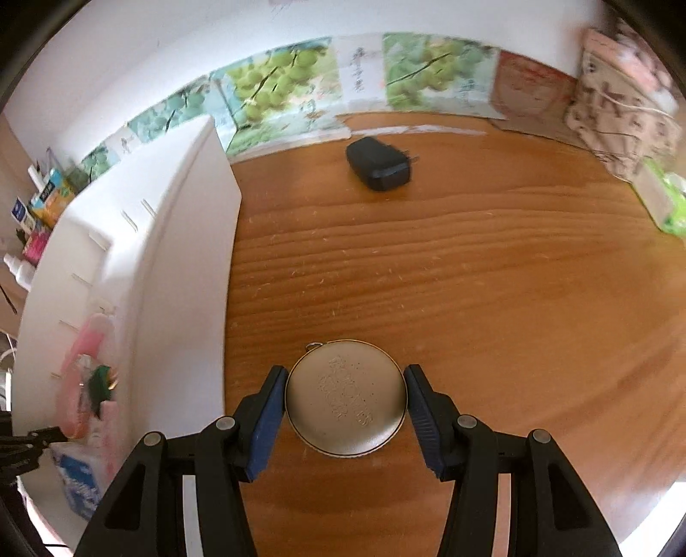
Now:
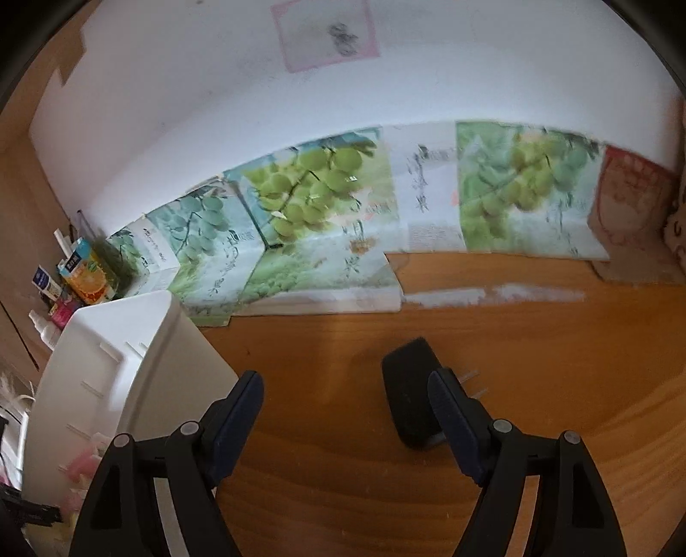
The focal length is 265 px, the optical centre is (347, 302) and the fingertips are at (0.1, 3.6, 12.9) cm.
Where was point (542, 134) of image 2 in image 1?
[446, 40]
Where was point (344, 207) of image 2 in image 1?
[301, 91]
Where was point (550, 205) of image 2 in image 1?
[456, 88]
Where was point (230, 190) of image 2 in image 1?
[213, 85]
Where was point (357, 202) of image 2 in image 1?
[312, 87]
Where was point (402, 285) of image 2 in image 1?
[349, 127]
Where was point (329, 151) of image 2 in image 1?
[294, 53]
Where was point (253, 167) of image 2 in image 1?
[234, 67]
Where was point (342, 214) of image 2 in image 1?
[300, 96]
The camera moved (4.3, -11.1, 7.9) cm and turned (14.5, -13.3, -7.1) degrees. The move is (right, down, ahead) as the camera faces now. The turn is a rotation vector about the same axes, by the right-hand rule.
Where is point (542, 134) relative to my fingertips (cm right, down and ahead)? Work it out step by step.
Match in image 1: (446, 40)
Lens distortion: large, but it mostly cancels out here
Without the rotation = (446, 40) rotated by (-14.5, 13.3, 7.1) degrees = (524, 142)
Parallax in x = 524 − 542 = -18 px
Pixels from centre = 524 − 347 = 177 px
Depth = (focal length × move right − pixels from centre × move ahead) / parallax = (265 × 4.3 − 177 × 7.9) / (-18) = (1139.5 − 1398.3) / (-18) = -258.8 / (-18) = 14.4 cm
Right of the camera ≈ 16.7 cm
Down from the camera ≈ -14.3 cm
Offset = (right, down, depth) − fingertips = (16.7, -14.3, 14.4) − (0.1, 3.6, 12.9) = (16.6, -17.9, 1.5) cm
Would the fingertips close on that exact spot? no
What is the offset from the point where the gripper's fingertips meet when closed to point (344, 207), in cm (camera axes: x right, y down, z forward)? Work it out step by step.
Match in image 1: (301, 91)
Lens distortion: too large to triangulate
Depth by eye ≈ 24.6 cm
Right of the camera ≈ -0.3 cm
Down from the camera ≈ -9.2 cm
Offset = (right, down, depth) − fingertips = (-0.3, -9.2, 24.6) − (0.1, 3.6, 12.9) = (-0.4, -12.8, 11.7) cm
Would the fingertips close on that exact spot? no
